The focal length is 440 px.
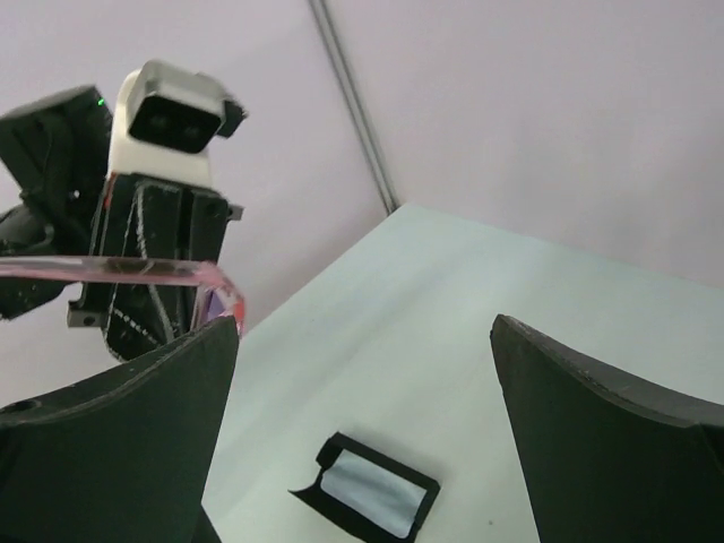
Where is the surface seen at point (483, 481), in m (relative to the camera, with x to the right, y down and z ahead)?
(0.140, 0.248, 0.526)

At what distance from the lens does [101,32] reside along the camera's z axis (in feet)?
2.098

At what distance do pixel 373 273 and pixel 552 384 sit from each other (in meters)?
0.792

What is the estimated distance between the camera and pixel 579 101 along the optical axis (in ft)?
1.904

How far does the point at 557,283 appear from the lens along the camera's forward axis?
714 millimetres

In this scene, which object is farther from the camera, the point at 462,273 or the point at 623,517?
the point at 462,273

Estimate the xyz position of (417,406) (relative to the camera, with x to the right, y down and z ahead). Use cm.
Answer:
(7.3, 19.0, 63.3)

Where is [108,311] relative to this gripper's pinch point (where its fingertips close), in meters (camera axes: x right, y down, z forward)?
(-0.145, 0.004, 0.099)

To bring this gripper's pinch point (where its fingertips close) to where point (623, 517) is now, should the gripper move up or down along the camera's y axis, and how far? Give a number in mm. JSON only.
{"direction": "down", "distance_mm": 25}

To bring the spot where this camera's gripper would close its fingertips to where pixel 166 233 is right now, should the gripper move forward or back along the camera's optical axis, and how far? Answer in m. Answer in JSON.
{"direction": "forward", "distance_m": 0.086}

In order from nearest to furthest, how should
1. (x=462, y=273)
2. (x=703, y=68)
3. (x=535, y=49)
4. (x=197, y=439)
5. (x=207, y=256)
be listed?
(x=197, y=439) → (x=207, y=256) → (x=703, y=68) → (x=535, y=49) → (x=462, y=273)

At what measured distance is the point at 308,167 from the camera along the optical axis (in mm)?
917

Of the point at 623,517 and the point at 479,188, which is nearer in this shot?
the point at 623,517

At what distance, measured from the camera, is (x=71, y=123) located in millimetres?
284

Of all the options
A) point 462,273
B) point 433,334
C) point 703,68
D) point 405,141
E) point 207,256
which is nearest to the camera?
point 207,256

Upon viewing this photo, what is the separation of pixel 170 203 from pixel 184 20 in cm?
61.9

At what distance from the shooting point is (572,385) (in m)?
0.091

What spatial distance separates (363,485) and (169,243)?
1.474 feet

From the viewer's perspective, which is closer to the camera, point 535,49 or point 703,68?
point 703,68

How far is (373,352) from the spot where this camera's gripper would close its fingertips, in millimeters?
599

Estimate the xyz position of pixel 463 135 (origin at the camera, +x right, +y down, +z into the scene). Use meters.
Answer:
(0.168, -0.243, 0.770)

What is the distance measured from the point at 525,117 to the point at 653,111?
0.570 ft

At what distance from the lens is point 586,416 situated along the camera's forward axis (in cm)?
8.6

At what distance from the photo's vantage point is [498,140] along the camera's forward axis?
721 mm

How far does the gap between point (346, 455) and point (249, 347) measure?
33.5cm

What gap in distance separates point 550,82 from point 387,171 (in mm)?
466

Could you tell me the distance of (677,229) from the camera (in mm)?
596
